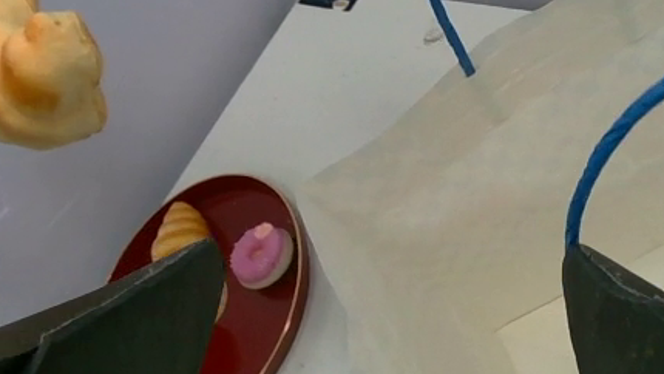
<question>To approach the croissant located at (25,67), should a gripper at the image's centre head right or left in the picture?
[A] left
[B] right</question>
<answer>[A]</answer>
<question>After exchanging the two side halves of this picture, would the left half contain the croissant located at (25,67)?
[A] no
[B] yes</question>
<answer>[A]</answer>
